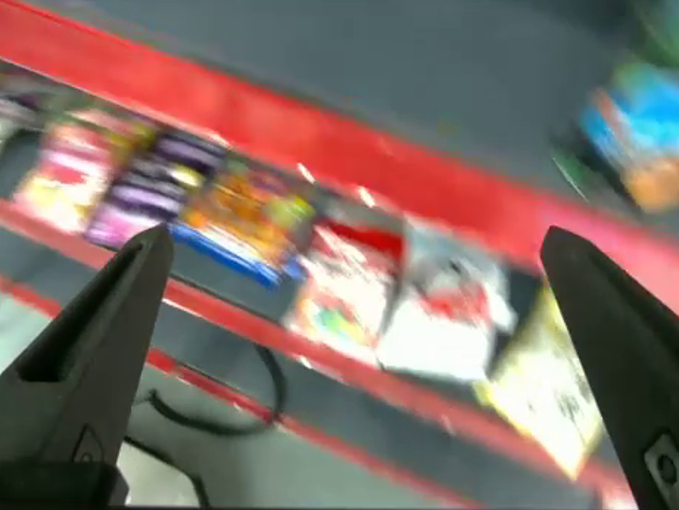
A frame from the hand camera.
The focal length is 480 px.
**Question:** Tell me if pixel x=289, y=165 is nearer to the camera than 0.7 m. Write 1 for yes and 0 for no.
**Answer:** 1

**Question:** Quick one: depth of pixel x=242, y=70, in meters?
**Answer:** approx. 0.270 m

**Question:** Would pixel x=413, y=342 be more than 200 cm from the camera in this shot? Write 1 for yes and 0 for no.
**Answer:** 0

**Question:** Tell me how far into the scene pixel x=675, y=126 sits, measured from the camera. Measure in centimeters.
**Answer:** approx. 20.4 cm

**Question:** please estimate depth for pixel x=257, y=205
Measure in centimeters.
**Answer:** approx. 67.2 cm

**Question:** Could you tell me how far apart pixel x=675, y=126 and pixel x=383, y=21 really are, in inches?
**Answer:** approx. 6.8 in

